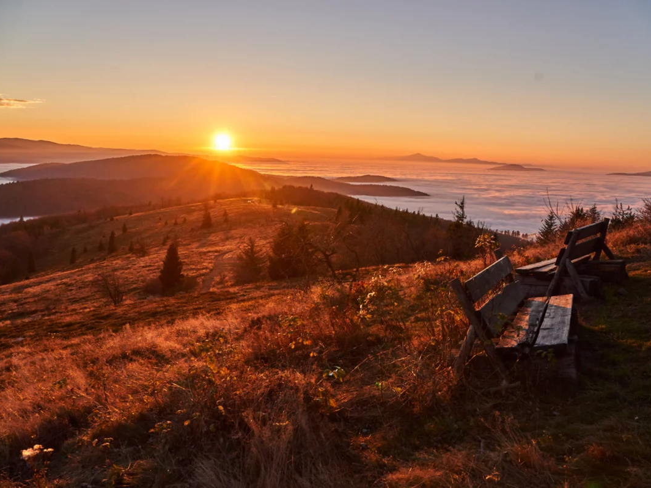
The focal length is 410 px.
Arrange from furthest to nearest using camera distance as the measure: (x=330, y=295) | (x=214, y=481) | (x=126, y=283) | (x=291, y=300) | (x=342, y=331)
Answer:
(x=126, y=283) → (x=291, y=300) → (x=330, y=295) → (x=342, y=331) → (x=214, y=481)

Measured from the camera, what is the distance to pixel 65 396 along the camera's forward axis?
627 cm

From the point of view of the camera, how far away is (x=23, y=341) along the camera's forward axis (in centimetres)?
1824

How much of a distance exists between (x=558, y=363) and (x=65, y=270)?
67956 millimetres

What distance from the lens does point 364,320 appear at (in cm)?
812

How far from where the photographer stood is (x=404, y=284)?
12157 mm

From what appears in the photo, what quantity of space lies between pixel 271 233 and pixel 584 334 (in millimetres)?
59625

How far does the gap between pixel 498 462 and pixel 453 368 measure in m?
1.42

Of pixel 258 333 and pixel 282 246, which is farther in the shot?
pixel 282 246

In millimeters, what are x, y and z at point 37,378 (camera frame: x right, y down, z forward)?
(-6154, 2882, 9020)

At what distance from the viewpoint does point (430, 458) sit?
3.73 m

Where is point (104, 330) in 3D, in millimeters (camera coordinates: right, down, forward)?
(-9121, 3576, 17349)

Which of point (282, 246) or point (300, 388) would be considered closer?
point (300, 388)

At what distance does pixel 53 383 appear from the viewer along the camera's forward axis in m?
6.41

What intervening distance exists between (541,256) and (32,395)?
12.0 meters

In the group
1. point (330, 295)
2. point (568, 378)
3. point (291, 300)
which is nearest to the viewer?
point (568, 378)

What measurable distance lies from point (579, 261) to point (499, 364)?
493 centimetres

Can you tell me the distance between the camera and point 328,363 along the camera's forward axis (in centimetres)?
604

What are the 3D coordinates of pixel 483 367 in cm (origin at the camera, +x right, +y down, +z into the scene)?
(189, 149, 485)

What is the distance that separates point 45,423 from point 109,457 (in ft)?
4.69

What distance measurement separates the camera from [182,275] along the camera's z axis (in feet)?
132

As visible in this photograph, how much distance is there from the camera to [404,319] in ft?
26.9

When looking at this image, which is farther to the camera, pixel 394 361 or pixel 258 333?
pixel 258 333
